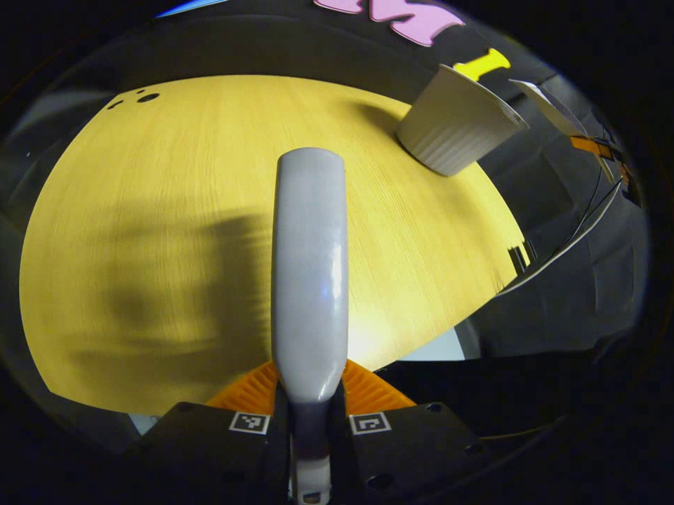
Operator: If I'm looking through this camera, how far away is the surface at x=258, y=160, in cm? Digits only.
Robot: 22.9
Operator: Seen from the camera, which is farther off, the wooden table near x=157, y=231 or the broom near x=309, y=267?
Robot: wooden table
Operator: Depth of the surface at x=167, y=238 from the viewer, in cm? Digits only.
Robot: 16.1
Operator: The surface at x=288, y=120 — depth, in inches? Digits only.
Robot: 10.8
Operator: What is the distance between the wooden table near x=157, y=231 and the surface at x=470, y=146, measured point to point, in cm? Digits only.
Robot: 46.4
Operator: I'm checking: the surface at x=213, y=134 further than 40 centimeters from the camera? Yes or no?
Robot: no
